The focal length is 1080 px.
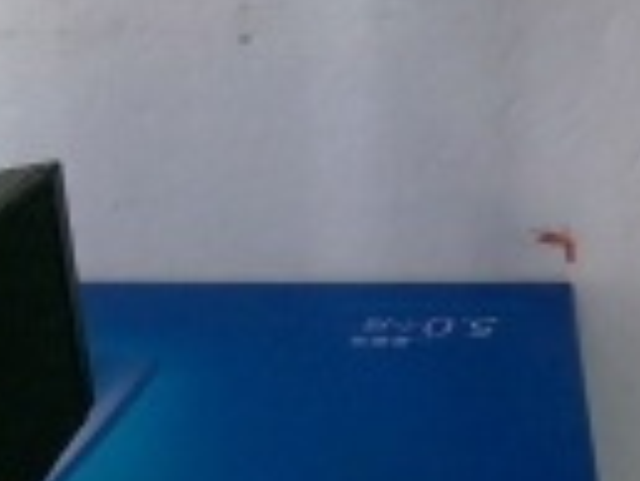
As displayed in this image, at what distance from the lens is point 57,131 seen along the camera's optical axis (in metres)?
0.28

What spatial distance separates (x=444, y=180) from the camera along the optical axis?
266mm

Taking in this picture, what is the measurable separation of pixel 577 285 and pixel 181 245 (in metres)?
0.10

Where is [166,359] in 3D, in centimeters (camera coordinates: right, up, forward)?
(-3.2, -2.5, 24.3)

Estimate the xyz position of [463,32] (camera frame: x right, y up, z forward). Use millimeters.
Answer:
(35, 50, 253)

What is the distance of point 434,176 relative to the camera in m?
0.27

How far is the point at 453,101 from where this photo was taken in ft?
0.85

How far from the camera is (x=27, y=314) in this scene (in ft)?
0.32

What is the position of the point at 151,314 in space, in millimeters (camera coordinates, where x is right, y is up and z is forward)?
(-39, -17, 267)

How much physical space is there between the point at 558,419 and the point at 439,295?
2.60 inches

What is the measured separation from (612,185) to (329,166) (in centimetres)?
7.0

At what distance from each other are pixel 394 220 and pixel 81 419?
0.564 ft

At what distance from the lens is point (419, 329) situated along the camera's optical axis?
248 mm

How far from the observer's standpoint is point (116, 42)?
269mm

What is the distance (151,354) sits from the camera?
0.25 m

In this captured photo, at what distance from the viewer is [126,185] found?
280 mm

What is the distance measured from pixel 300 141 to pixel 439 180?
0.117 ft

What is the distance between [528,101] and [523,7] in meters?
0.02
